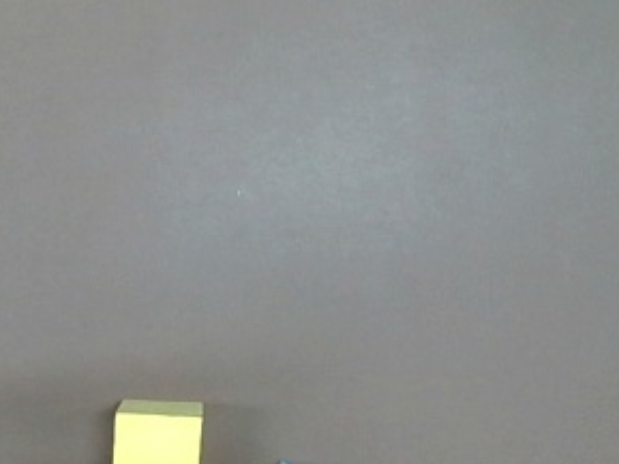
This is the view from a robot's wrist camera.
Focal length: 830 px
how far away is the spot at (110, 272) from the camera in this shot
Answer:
25.2 inches
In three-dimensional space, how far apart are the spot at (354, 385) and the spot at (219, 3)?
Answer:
12.5 inches
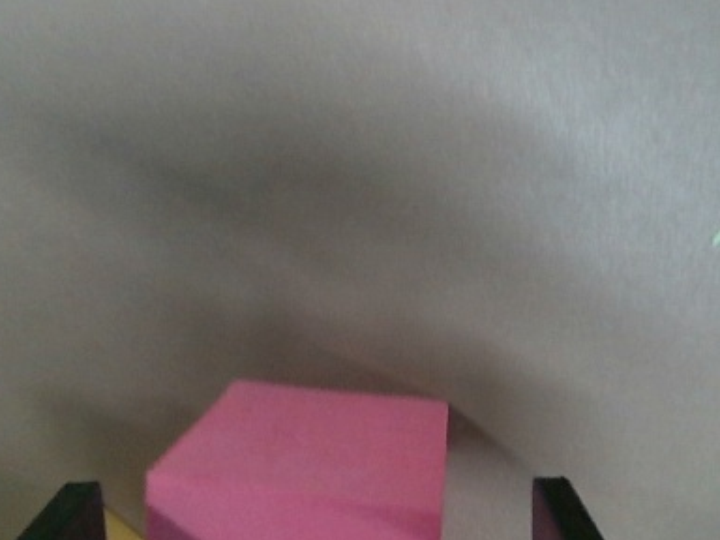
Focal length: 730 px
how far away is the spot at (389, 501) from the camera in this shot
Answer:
5.4 inches
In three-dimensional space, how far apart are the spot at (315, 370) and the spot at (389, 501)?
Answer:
2.5 inches
